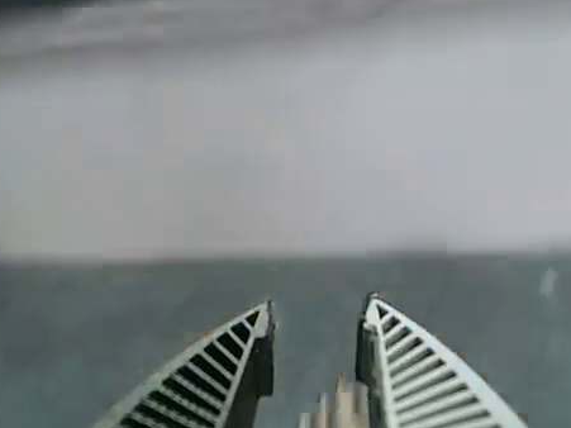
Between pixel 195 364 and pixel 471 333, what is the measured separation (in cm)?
39.6

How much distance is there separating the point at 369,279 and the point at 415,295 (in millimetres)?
45

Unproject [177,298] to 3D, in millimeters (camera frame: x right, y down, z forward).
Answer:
(-101, 79, 542)

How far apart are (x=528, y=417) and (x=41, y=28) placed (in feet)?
1.568

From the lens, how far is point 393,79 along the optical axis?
46.9 centimetres

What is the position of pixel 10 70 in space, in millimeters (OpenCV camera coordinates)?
(-236, -124, 504)

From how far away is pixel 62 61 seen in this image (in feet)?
1.624

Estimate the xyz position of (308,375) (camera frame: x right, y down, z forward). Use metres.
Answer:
(0.018, 0.125, 0.443)

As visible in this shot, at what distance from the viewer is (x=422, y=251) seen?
1.818ft

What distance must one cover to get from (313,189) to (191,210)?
0.127 meters

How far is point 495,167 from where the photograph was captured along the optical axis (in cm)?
50.9

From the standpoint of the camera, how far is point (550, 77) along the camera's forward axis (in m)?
0.456

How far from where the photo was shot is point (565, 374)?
0.427m

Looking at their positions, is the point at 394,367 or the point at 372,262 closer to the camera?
the point at 394,367

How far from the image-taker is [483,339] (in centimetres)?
45.5

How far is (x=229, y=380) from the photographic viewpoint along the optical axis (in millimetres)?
106

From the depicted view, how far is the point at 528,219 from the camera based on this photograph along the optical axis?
540mm

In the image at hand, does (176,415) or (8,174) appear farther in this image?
(8,174)

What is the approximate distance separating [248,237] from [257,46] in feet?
0.663

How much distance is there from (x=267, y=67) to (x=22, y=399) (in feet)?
1.106

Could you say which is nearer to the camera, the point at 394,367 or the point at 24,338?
the point at 394,367
